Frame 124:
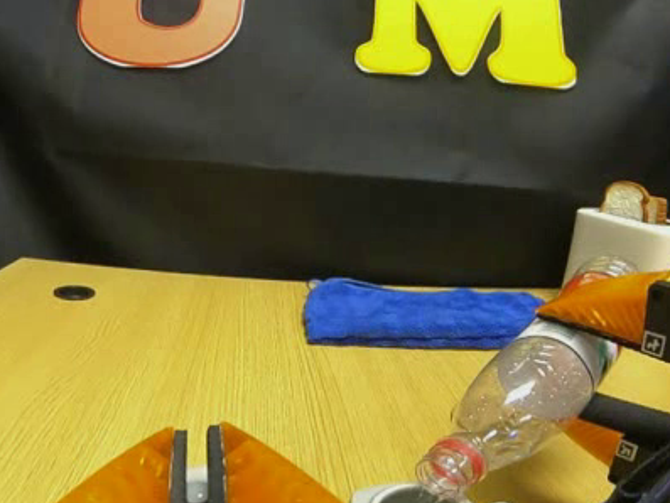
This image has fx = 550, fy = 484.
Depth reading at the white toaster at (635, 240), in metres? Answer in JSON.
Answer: {"result_m": 0.597}
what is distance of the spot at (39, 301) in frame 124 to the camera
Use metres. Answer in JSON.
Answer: {"result_m": 0.546}
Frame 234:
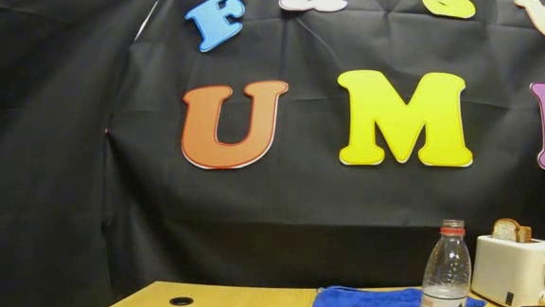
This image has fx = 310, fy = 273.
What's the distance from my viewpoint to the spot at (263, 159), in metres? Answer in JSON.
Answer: {"result_m": 0.773}
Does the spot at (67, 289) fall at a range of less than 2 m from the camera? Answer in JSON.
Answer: {"result": true}
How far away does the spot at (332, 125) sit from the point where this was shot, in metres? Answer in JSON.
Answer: {"result_m": 0.759}
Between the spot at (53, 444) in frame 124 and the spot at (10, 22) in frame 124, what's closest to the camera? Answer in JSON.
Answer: {"result": "spot at (53, 444) in frame 124"}
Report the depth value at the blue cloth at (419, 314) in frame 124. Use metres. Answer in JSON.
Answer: {"result_m": 0.596}
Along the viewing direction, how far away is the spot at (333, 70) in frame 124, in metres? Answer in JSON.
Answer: {"result_m": 0.724}
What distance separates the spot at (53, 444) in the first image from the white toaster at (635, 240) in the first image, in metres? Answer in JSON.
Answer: {"result_m": 0.652}
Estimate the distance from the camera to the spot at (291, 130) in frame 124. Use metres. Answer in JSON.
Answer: {"result_m": 0.734}
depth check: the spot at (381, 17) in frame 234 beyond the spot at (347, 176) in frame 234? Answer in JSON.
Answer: {"result": true}
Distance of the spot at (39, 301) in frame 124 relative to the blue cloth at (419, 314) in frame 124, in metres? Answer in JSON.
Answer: {"result_m": 0.435}
